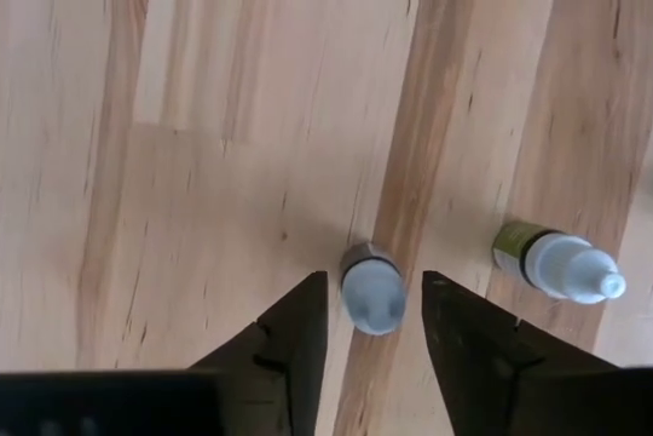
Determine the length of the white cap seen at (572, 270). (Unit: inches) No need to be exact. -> 1 in.
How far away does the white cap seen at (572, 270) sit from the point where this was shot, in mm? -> 101 mm.
